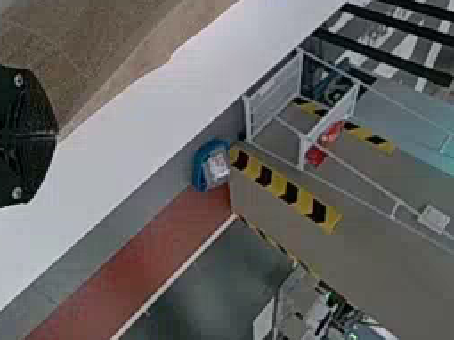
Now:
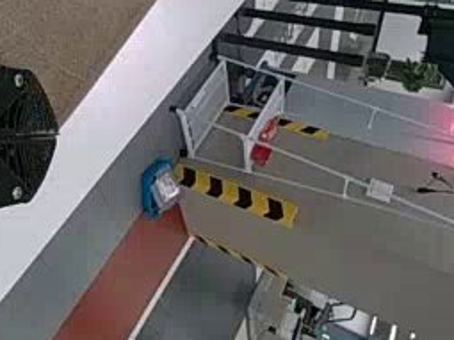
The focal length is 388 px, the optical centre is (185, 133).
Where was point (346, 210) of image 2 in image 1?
[391, 232]
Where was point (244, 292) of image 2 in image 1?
[278, 274]
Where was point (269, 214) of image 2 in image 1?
[311, 215]
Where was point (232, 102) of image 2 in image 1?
[301, 95]
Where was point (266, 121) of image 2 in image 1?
[330, 123]
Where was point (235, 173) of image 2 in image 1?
[287, 168]
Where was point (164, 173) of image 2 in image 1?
[218, 153]
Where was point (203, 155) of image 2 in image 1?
[261, 143]
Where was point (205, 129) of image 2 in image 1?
[267, 118]
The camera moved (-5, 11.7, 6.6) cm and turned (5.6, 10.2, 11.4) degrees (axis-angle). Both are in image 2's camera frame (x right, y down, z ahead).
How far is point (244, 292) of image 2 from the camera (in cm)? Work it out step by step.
In image 1: (278, 274)
Lens distortion: small
Without the rotation = (278, 274) rotated by (-5.6, -10.2, -11.4) degrees = (239, 298)
Shift in y = 298 - 292 = 6 px, too small to triangulate
Depth by eye: about 559.7 cm
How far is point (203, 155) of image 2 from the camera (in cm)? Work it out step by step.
In image 1: (261, 143)
Lens distortion: small
Without the rotation = (261, 143) rotated by (-5.6, -10.2, -11.4) degrees = (196, 172)
Shift in y = 172 - 155 = 17 px
Pixels from centre = 172 - 133 = 39 px
Depth = (focal length * move down - pixels from centre * move ahead) / shift = (388 * 11.7 - 39 * 6.6) / 17 = (4539.6 - 257.4) / 17 = 4282.2 / 17 = 251.9 cm
